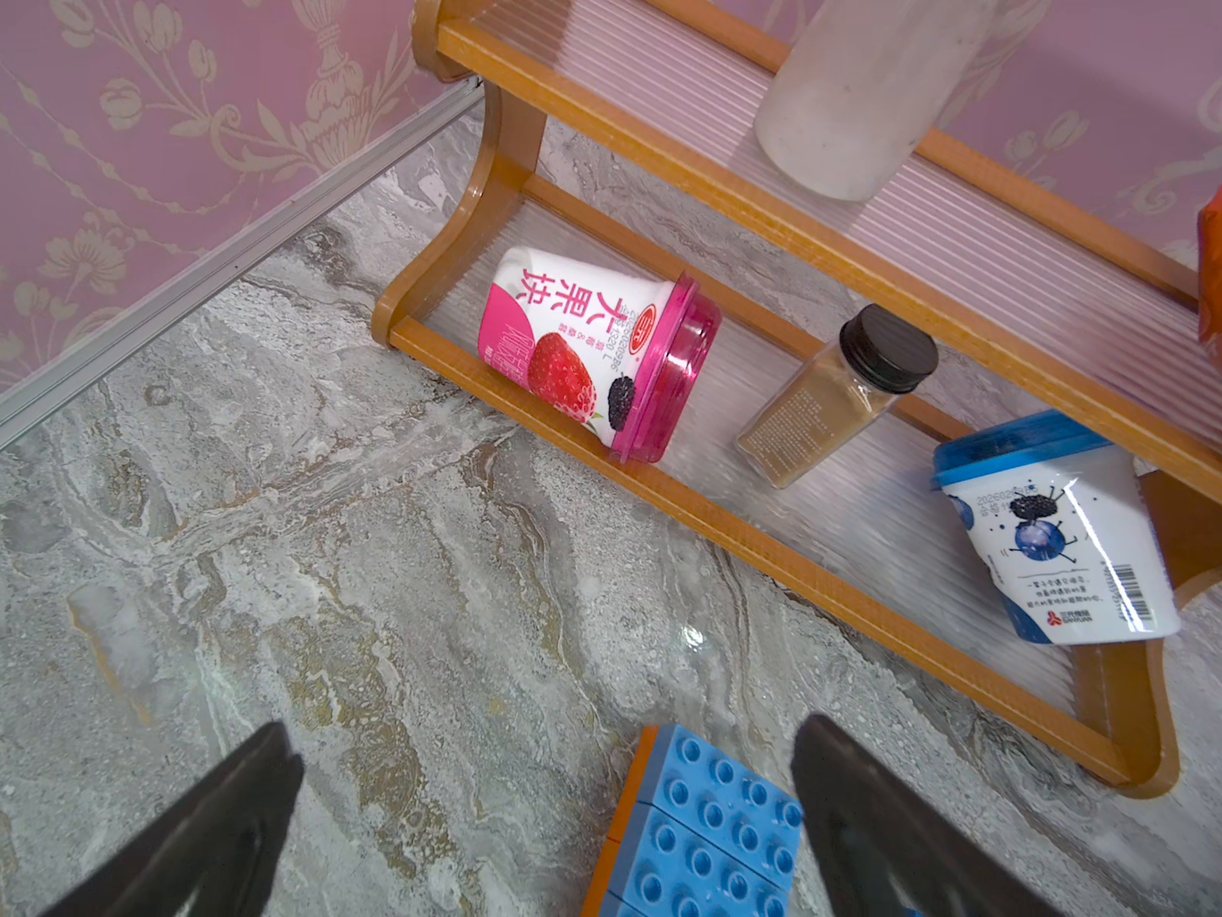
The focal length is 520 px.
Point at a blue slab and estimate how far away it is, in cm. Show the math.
Location: (698, 785)
Edge pixels: (706, 839), (749, 769)
Apparent size = √((749 - 706)² + (839 - 769)²) = 82 px
True size ≈ 3.2 cm
Distance from the camera = focal length × true size / apparent size = 520 × 3.2 / 82 = 20.3 cm
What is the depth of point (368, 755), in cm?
22.6
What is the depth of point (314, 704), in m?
0.23
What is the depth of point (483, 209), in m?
0.34
